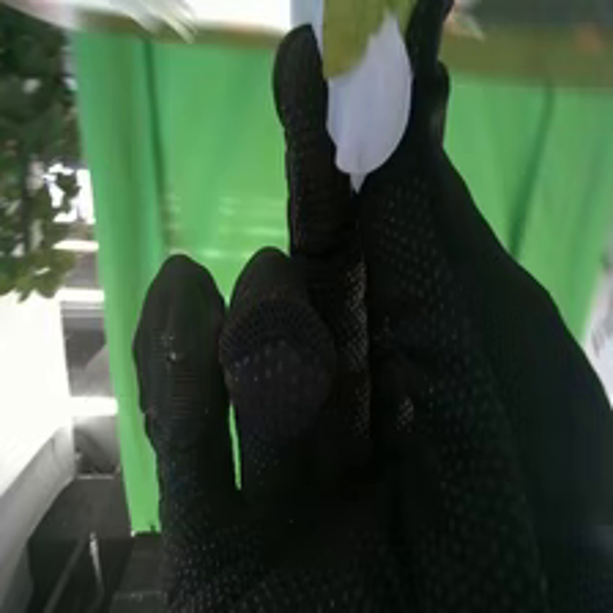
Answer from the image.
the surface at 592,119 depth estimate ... 112 cm
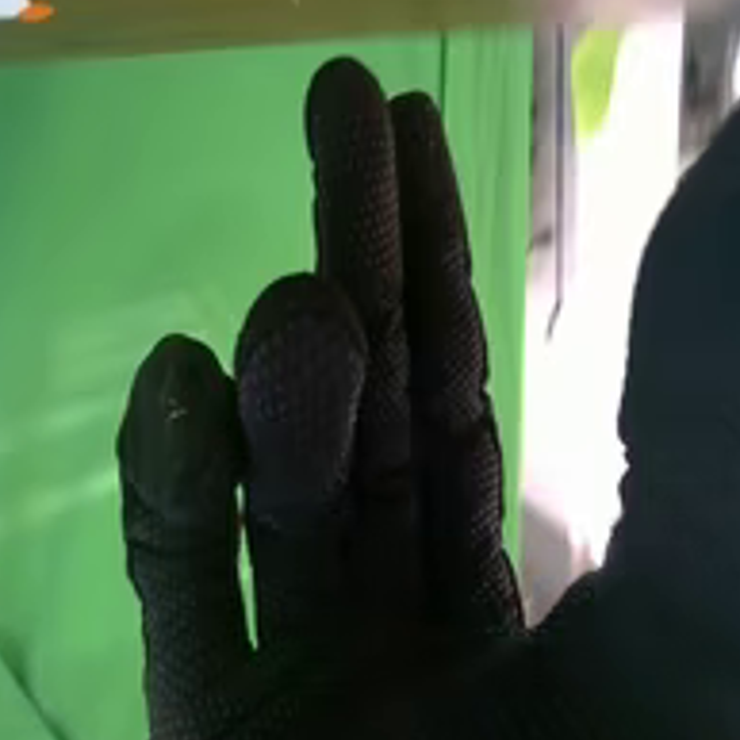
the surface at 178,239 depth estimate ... 104 cm
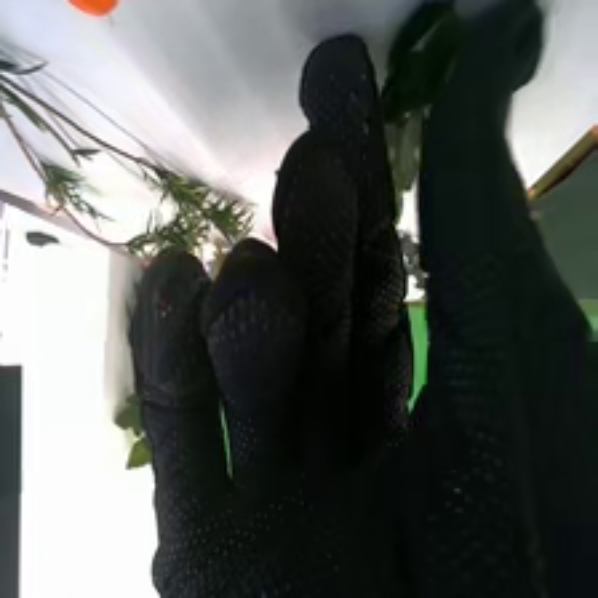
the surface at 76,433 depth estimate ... 253 cm
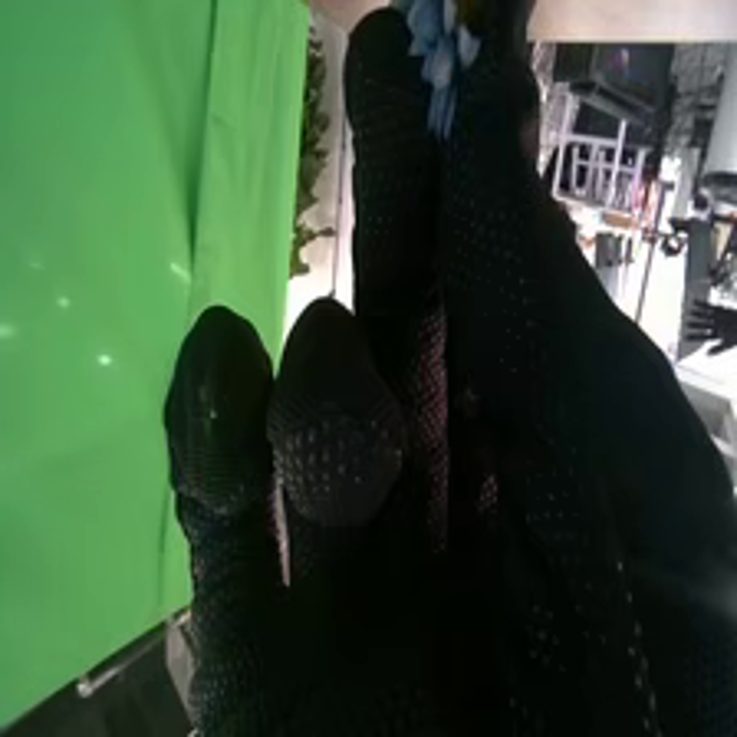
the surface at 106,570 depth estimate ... 103 cm
